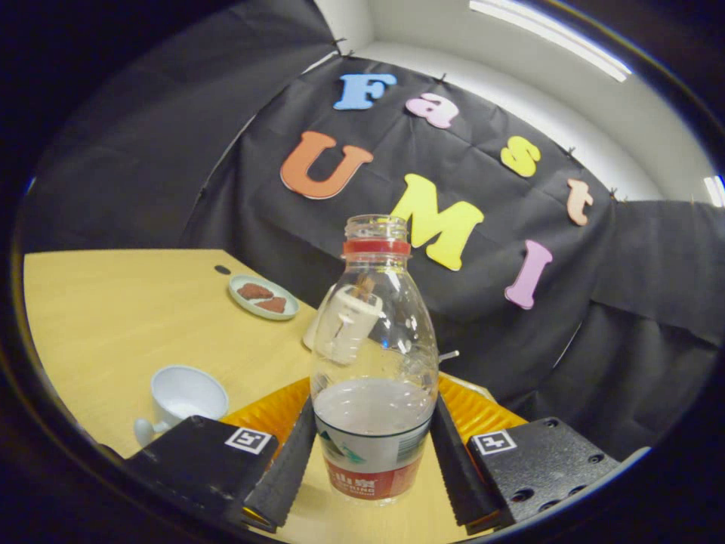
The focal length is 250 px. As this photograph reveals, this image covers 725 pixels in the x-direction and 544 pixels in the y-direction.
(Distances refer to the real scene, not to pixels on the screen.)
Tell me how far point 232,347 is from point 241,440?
15.41 inches

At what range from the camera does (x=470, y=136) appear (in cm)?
84.1

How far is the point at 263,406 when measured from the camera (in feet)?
0.311

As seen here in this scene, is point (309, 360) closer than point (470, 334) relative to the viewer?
Yes

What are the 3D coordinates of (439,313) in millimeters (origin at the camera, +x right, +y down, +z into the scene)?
(274, 171, 846)

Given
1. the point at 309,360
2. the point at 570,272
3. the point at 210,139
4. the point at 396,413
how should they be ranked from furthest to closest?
the point at 570,272 > the point at 210,139 > the point at 309,360 > the point at 396,413

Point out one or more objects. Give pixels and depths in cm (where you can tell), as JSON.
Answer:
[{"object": "pale green plate", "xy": [263, 298], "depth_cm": 63.4}, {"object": "clear plastic bottle", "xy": [374, 341]}, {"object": "white cup", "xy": [183, 397]}, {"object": "wooden table", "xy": [125, 318]}, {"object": "orange ribbed coaster", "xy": [484, 412], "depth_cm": 8.4}, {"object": "black booth wall", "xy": [601, 341]}]

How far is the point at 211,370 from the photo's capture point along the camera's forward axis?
0.302 metres

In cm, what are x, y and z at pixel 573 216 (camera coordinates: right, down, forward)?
(99.9, -32.1, 83.2)

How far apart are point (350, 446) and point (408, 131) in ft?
3.570

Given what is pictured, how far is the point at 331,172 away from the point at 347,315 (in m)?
0.881

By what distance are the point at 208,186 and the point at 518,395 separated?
1750 mm

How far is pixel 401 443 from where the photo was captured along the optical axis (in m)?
0.085

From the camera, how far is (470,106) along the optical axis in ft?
2.743

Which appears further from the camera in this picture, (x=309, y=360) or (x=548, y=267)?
(x=548, y=267)

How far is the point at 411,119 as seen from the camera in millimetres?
847

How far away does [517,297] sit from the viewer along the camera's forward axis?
32.99 inches

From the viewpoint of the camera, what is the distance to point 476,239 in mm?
843
